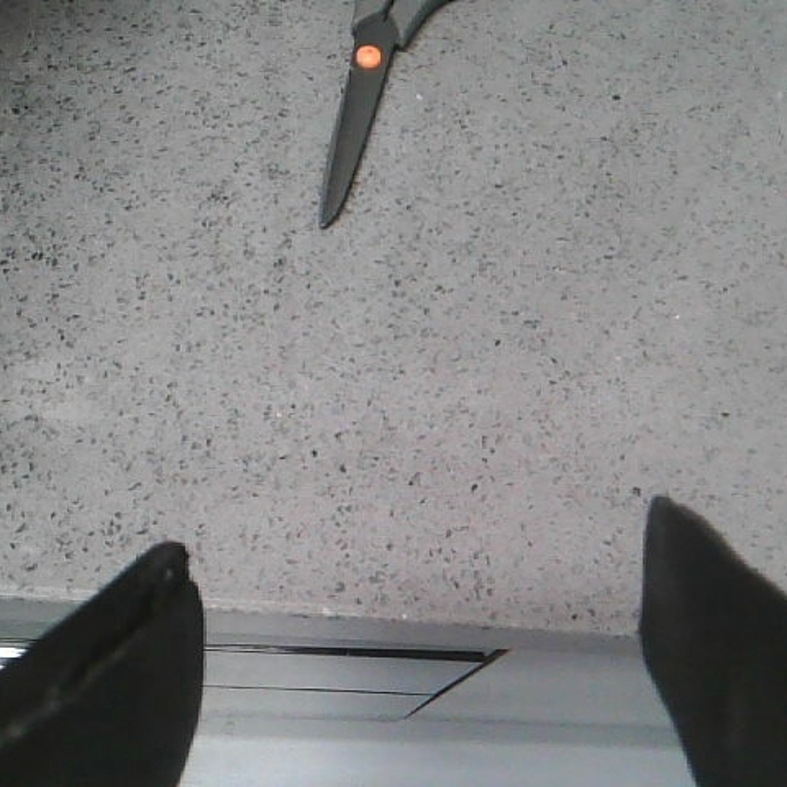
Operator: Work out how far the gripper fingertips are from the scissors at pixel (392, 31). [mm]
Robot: 273 mm
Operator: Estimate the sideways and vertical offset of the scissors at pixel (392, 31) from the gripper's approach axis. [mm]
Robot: left 13 mm, then up 85 mm
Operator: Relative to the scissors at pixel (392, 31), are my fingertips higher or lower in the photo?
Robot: lower
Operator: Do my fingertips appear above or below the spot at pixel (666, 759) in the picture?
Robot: above
